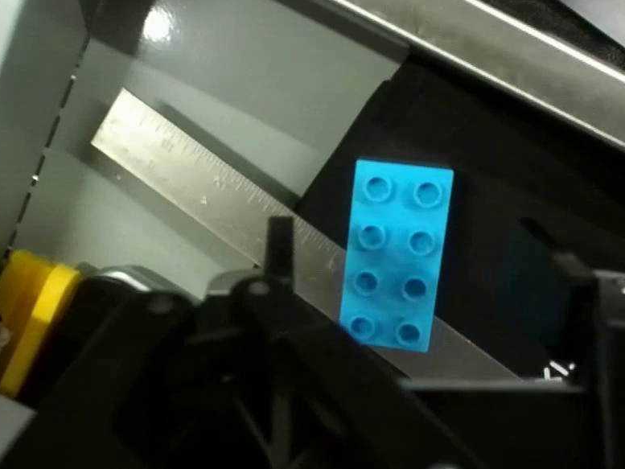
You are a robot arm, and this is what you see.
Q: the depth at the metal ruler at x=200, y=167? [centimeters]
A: 25.6 cm
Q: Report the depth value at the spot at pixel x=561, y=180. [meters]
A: 0.248 m
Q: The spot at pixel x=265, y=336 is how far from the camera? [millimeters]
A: 102 mm
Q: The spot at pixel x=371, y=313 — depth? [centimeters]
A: 24.4 cm
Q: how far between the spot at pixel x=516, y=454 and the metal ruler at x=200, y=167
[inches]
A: 7.9 in
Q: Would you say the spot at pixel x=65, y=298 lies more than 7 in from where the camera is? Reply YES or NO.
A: YES
